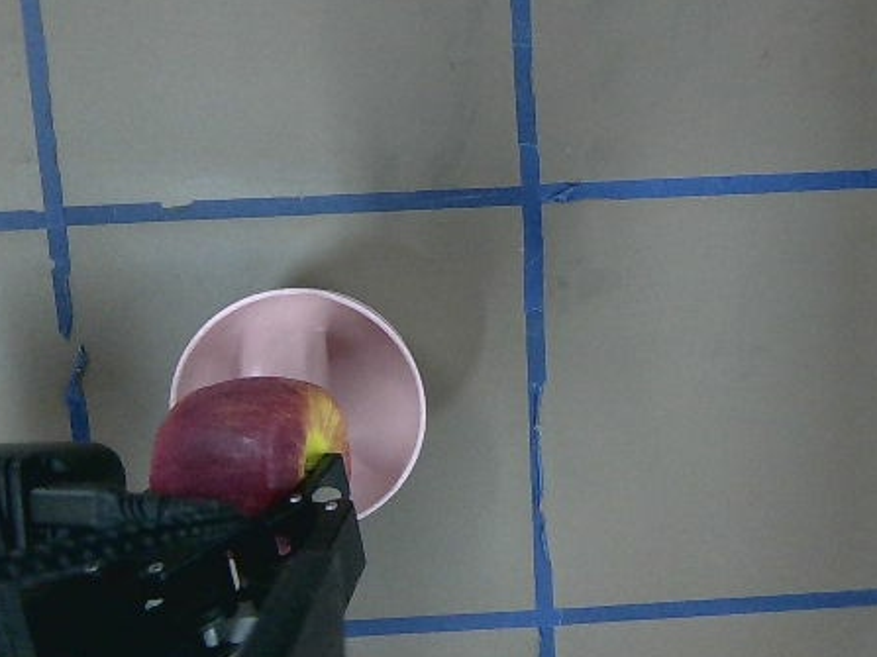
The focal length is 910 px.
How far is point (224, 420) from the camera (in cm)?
33.8
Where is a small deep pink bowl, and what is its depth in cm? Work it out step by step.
Position in the image: (312, 336)
Edges: (209, 319), (421, 445)
Span in pixels = sqrt((421 - 209)**2 + (445 - 319)**2) = 247 px
True span ~ 11.6 cm
Depth = focal length * true span / span in pixels = 910 * 11.6 / 247 = 42.7 cm
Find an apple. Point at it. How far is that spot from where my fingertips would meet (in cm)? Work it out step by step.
Where the fingertips would meet: at (613, 570), depth ~ 16.0 cm
Apple: at (238, 444), depth ~ 33.3 cm
Forward = object depth - fingertip depth = 33.3 - 16.0 = 17.3 cm
Right of the fingertips ~ -12.4 cm
Down from the fingertips ~ 1.6 cm
Straight-line distance = sqrt(forward**2 + right**2 + down**2) = sqrt(17.3**2 + (-12.4)**2 + 1.6**2) = 21.3 cm
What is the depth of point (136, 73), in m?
0.451
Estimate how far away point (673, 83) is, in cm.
46.2
